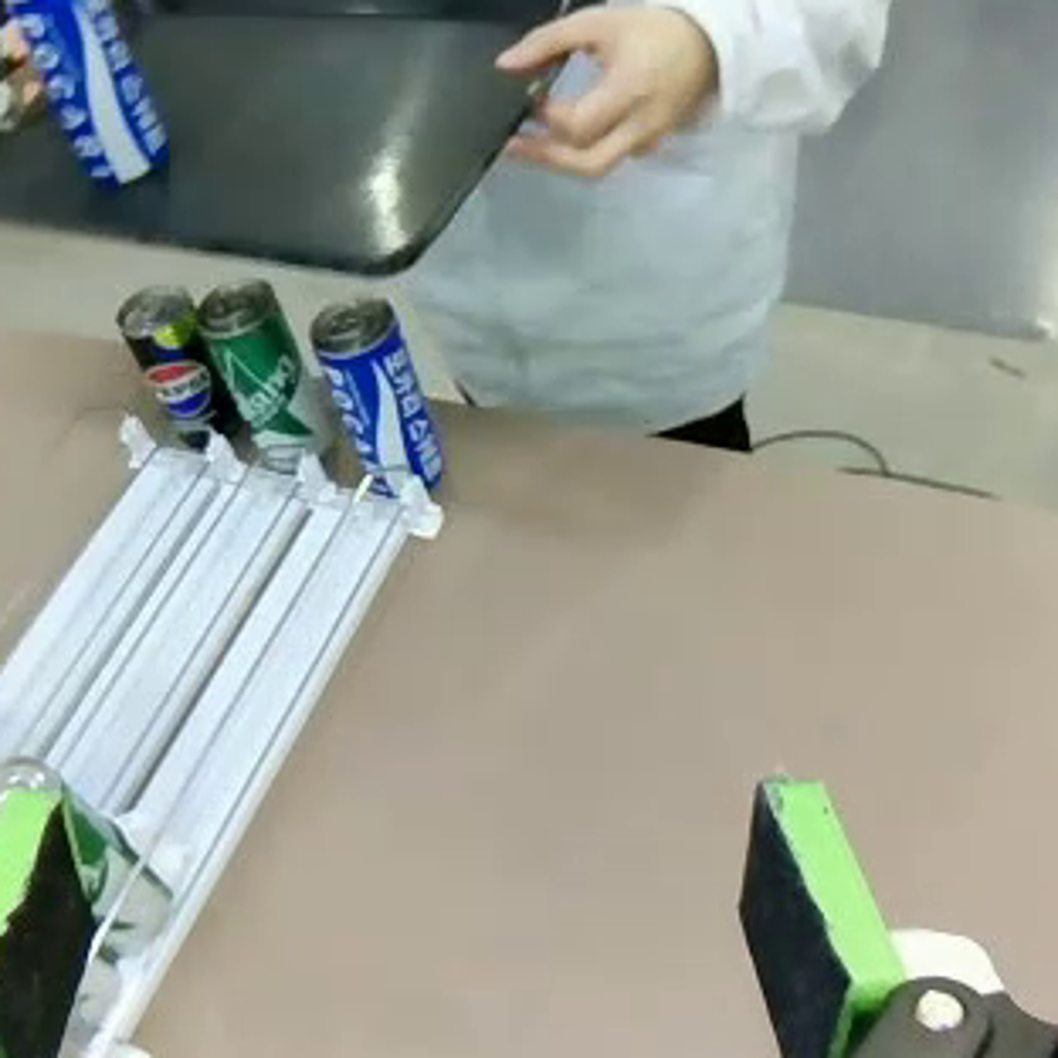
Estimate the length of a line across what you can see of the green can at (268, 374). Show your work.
Real size ~ 12.1 cm
Endpoints: (225, 285), (306, 452)
Apparent size = sqrt((306 - 225)**2 + (452 - 285)**2) = 186 px
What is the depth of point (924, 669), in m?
0.609
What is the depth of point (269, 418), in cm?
77.4
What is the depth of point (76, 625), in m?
0.758
